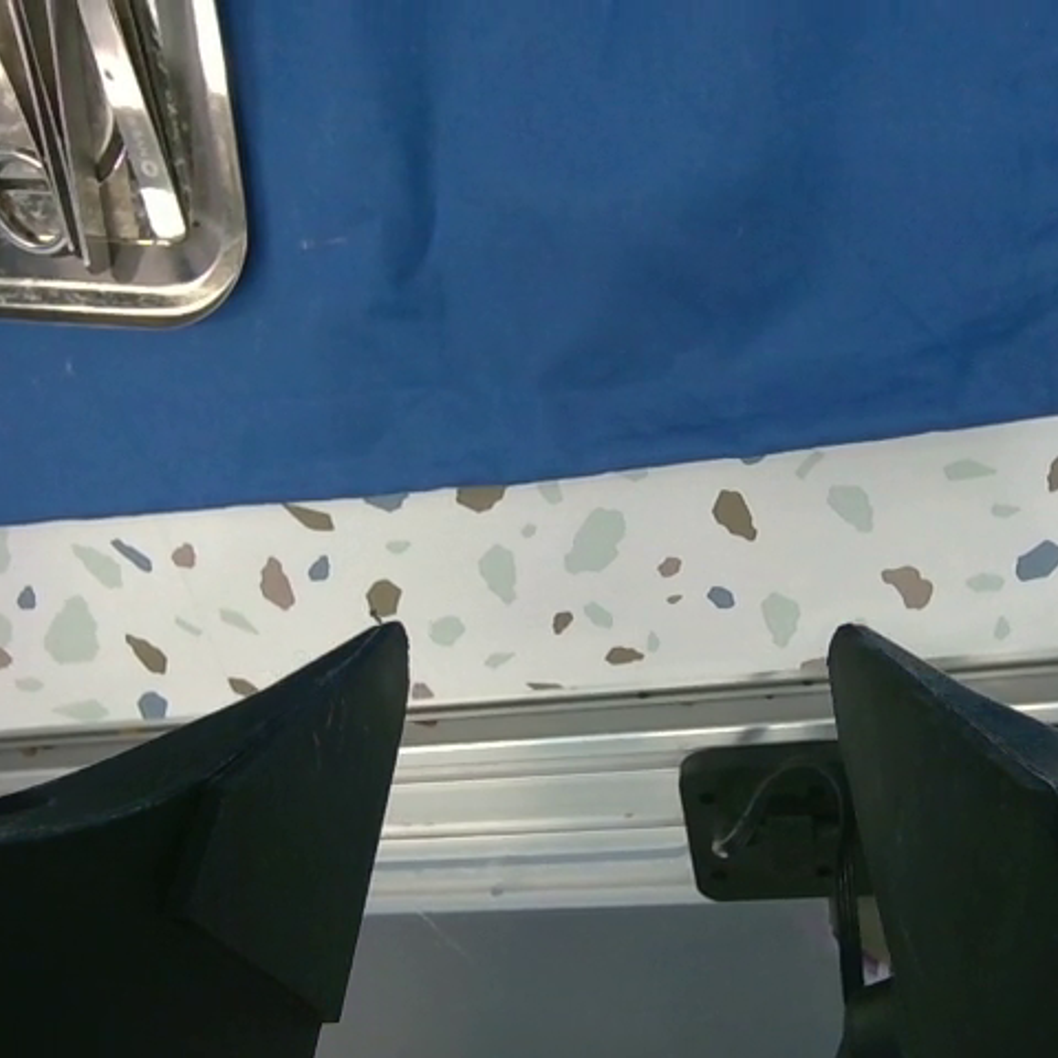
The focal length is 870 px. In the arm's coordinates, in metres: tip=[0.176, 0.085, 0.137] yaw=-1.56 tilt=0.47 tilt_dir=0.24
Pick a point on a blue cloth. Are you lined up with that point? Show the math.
Blue cloth: at (571, 236)
Spot straight below the gripper: (665, 440)
Gap right in the image ≈ -0.027 m
Gap up in the image ≈ 0.056 m
Image right, in the arm's axes = (cos(yaw), sin(yaw)) = (cos(-1.56), sin(-1.56)) = (0.011, -1.000)
Image up, in the arm's axes = (-sin(yaw), cos(yaw)) = (1.000, 0.011)
Move = gap right * image right + gap up * image up = -0.027 * (0.011, -1.000) + 0.056 * (1.000, 0.011) = (0.056, 0.028) m
Goal = tip + move = (0.176, 0.085) + (0.056, 0.028) = (0.232, 0.113) m
Distance to move = sqrt(0.056^2 + 0.028^2) = 0.063 m
Lined up (within 0.02 m)? 0.063 >= 0.02, so no
